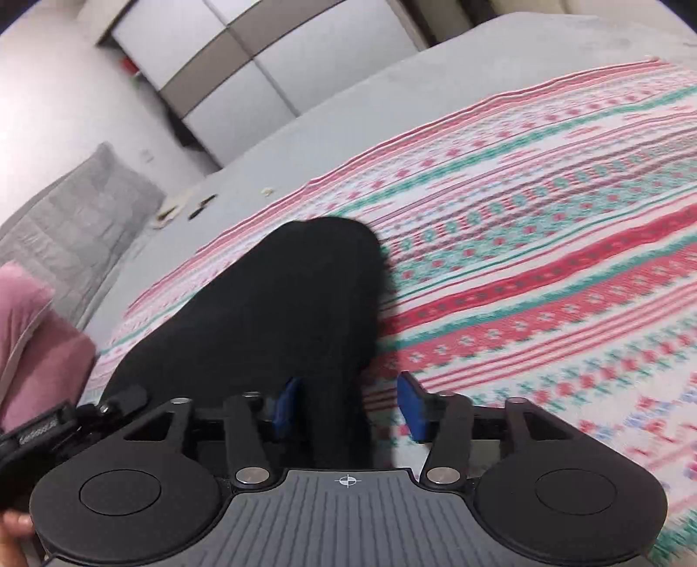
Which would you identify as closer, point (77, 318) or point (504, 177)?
point (504, 177)

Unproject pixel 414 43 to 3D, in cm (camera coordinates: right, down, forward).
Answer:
(31.7, -135.4, 128.6)

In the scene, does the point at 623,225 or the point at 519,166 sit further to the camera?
the point at 519,166

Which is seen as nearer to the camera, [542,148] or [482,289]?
[482,289]

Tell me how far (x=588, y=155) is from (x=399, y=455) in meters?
0.217

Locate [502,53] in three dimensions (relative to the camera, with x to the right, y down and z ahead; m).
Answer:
(0.267, -0.447, 0.412)

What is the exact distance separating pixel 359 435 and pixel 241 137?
214.0cm

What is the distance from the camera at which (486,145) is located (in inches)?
9.26

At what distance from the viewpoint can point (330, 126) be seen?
23.88 inches

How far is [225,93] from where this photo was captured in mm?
1562

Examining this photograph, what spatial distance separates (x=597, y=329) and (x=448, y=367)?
0.067m

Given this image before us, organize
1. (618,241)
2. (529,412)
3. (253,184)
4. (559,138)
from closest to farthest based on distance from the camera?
(529,412) → (618,241) → (559,138) → (253,184)

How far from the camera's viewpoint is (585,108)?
194 millimetres

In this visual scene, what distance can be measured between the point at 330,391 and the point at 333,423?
0.013m

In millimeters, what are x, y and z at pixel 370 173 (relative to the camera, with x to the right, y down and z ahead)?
(17, -132, 315)

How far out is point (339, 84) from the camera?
1.509m

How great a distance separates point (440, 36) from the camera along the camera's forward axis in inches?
84.55

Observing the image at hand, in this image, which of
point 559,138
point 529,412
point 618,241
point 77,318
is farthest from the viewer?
point 77,318

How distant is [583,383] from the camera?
95 millimetres

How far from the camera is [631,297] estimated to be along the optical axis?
0.100m

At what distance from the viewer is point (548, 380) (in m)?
0.105

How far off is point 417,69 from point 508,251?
0.719m

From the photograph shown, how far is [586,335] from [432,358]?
0.069 m
